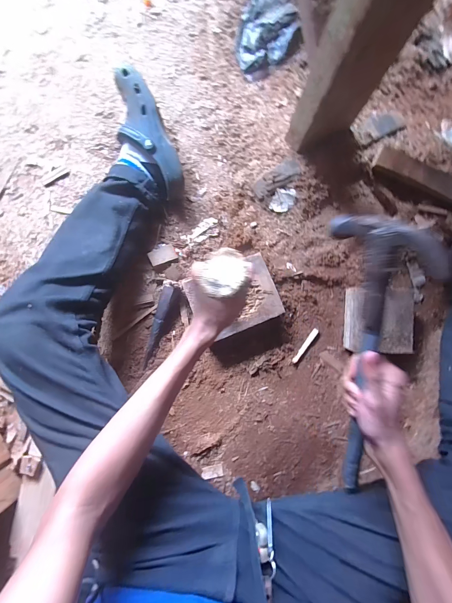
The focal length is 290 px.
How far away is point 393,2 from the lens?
1.178 ft

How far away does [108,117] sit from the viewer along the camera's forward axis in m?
0.696

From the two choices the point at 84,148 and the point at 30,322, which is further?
the point at 84,148

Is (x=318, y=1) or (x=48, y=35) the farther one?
(x=48, y=35)

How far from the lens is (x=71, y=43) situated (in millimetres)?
710

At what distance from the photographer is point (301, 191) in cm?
63.7

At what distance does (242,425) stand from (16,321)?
456 millimetres

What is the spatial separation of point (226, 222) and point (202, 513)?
0.552m

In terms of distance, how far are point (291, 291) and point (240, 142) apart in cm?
37.2

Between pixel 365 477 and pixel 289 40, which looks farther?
pixel 289 40

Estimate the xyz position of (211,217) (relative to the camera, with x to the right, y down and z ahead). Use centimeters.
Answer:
(-3.4, -19.2, 66.6)

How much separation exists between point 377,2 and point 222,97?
43.1 centimetres

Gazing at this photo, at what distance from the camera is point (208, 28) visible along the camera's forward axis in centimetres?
72.8

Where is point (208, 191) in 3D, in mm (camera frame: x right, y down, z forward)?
(-41, -259, 680)

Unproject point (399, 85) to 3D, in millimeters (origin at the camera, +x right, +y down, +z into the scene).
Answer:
(442, -550, 739)

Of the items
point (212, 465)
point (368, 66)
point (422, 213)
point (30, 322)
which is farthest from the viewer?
point (422, 213)

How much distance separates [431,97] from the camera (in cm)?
75.8

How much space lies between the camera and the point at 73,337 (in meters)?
0.427

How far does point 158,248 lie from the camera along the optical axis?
2.136ft

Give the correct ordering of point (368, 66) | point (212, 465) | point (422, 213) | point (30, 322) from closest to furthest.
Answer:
point (30, 322) < point (368, 66) < point (212, 465) < point (422, 213)

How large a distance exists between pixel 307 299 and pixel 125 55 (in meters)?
0.747

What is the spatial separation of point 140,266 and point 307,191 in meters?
0.401

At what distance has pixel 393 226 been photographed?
0.921 ft
